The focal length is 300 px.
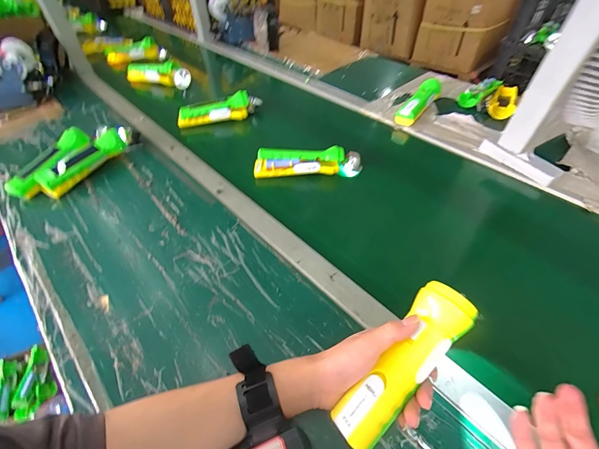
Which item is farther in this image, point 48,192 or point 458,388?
point 48,192

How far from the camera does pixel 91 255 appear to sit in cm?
46.6

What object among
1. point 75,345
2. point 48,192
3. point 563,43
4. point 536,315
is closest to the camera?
point 75,345

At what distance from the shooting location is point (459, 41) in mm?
2299

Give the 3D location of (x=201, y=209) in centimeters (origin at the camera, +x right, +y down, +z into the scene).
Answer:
(-17.2, -2.6, 52.8)

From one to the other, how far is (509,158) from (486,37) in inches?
87.78

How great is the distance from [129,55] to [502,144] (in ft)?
3.691

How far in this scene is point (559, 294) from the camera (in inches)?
25.37

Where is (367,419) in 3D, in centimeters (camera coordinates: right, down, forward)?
(6.0, 17.1, 26.5)

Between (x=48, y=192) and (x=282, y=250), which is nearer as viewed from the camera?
(x=282, y=250)

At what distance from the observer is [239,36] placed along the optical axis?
3.645ft

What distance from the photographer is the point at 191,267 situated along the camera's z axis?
44.4cm

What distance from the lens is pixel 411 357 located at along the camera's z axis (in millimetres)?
274

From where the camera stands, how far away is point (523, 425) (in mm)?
259

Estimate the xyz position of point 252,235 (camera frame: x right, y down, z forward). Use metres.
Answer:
(-0.074, 0.018, 0.480)

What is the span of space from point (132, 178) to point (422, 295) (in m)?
0.564

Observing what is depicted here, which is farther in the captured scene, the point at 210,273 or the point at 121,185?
the point at 121,185

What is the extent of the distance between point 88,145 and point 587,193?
93.5cm

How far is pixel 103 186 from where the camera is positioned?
0.570 meters

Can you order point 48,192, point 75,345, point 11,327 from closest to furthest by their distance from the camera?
point 75,345 < point 48,192 < point 11,327

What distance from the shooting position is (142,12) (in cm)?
132.6

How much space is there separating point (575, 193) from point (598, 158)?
0.140m

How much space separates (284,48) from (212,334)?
101.1cm
